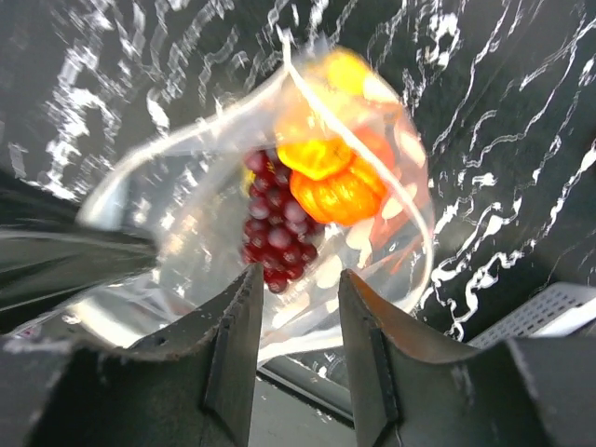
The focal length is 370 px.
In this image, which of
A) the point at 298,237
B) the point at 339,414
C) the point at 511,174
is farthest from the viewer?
the point at 339,414

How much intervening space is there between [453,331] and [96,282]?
37.3cm

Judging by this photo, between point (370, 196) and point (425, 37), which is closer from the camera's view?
point (370, 196)

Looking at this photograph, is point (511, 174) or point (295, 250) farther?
point (511, 174)

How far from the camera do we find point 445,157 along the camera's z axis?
0.364m

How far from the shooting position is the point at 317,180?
0.800 ft

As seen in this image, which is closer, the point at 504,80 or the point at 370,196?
the point at 370,196

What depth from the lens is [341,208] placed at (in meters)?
0.258

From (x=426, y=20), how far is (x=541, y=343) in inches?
14.84

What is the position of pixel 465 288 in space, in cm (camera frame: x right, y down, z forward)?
(17.8, 6.6, 39.6)

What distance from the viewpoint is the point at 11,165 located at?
1.329 ft

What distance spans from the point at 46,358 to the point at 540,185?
1.398 ft

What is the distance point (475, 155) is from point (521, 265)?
0.130 metres

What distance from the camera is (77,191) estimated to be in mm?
406

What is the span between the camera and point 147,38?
1.179 feet

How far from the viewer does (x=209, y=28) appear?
35.2 cm

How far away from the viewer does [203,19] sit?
351 millimetres

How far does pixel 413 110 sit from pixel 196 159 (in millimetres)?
226

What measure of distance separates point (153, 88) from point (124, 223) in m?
0.259

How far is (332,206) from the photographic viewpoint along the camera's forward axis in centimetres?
25.8

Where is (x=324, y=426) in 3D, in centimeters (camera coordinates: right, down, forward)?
(2.9, 24.9, 45.2)

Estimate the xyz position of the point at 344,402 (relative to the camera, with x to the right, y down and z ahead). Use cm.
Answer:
(5.2, 21.6, 44.7)

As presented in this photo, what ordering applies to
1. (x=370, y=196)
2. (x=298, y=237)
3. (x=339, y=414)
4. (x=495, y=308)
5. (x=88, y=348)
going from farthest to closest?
1. (x=339, y=414)
2. (x=495, y=308)
3. (x=298, y=237)
4. (x=370, y=196)
5. (x=88, y=348)
